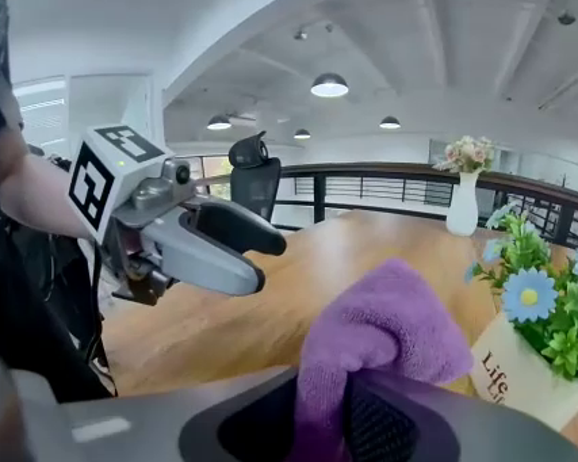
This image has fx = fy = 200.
**Question:** Where in the image can you see the purple cloth?
**Answer:** 366,325

**Question:** distance pixel 176,285 and pixel 202,342
I need it in inches. No need to be exact.
**Answer:** 8

**Question:** With pixel 251,384 as zero, what's the depth of pixel 294,291 in inches? No need to be exact.
**Answer:** 10

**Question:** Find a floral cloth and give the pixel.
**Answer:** no floral cloth in this image

